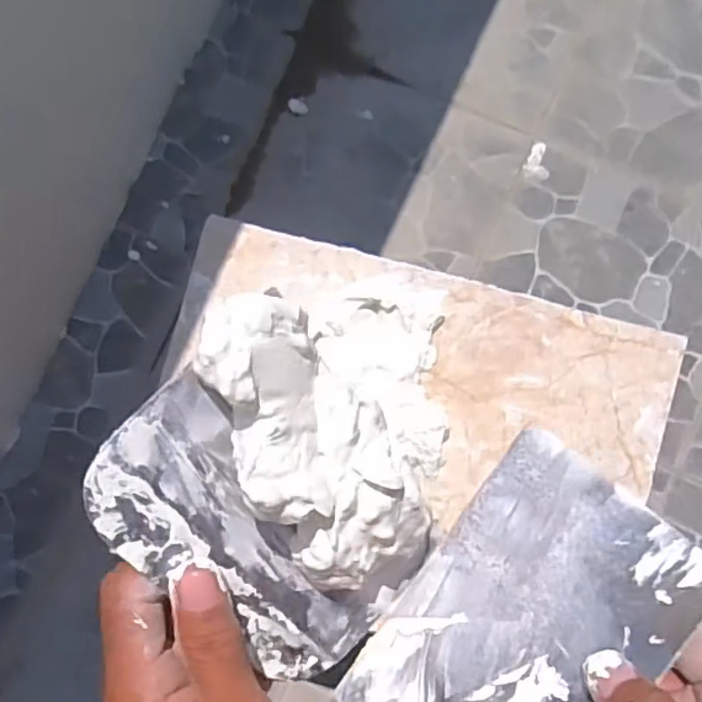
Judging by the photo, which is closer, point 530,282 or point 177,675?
point 177,675

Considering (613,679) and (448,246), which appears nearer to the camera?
(613,679)

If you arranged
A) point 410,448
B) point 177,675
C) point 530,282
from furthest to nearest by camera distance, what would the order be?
point 530,282
point 410,448
point 177,675

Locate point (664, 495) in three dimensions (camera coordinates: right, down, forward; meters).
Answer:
(0.443, 0.209, 1.058)

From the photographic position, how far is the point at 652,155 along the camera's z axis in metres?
1.168

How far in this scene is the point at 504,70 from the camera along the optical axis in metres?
1.197

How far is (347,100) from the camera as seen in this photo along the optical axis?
1.186m

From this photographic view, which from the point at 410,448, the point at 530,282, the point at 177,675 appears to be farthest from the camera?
the point at 530,282

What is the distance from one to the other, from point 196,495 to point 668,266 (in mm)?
1039

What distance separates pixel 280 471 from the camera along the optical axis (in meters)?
0.238

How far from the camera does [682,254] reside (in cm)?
113.1

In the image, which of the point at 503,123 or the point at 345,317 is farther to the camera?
the point at 503,123

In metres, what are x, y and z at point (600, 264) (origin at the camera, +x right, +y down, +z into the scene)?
(0.365, -0.122, 1.137)

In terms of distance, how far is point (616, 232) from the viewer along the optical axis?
1.149 meters

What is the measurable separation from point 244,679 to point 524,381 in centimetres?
54.3

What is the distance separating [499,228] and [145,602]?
98.5cm

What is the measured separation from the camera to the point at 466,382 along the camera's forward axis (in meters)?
0.733

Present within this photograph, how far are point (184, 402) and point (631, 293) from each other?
1.008m

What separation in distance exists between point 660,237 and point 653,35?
0.310 metres

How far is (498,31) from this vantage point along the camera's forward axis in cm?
120.4

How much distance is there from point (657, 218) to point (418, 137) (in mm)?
373

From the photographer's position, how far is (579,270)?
3.724 ft

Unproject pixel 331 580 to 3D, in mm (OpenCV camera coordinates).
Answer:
(-7, 86, 266)
